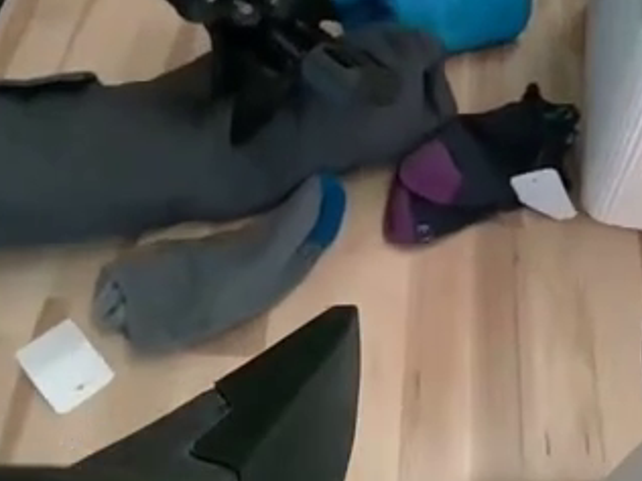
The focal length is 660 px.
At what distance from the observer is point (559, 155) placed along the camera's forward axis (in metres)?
0.463

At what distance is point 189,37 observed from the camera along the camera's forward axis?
0.537m

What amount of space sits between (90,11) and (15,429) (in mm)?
317

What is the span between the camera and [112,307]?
416 millimetres

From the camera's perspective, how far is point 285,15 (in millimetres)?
374

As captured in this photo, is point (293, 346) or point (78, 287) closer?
point (293, 346)

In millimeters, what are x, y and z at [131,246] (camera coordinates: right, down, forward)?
(-118, 3, 451)

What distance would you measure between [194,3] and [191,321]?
17.7 centimetres

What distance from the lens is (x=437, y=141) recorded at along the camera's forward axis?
45.0 cm

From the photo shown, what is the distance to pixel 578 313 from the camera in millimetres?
437

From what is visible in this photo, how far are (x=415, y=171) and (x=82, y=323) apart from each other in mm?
228

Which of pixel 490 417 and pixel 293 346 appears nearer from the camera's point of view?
pixel 293 346

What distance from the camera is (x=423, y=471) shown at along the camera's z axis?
389mm

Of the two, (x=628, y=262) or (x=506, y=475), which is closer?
(x=506, y=475)

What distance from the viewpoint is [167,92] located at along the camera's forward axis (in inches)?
16.60

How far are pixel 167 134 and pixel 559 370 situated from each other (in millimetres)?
287

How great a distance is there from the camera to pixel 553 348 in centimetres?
42.6

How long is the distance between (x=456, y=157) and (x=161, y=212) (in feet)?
0.637

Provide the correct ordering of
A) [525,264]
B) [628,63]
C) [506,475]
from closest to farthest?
[628,63], [506,475], [525,264]

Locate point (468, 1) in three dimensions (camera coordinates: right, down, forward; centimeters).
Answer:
(11.7, -19.0, 50.8)

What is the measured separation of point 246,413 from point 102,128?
359 millimetres

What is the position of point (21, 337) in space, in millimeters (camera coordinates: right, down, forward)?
(-170, 56, 420)

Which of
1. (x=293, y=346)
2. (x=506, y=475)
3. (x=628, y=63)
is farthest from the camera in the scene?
(x=506, y=475)
